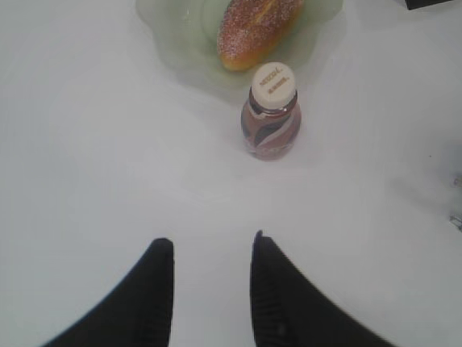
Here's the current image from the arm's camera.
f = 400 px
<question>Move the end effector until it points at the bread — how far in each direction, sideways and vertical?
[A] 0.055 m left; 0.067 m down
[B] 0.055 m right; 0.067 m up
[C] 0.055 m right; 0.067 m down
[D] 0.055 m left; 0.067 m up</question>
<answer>B</answer>
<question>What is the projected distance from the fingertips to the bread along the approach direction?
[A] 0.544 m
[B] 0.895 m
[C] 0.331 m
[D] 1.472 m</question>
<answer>C</answer>
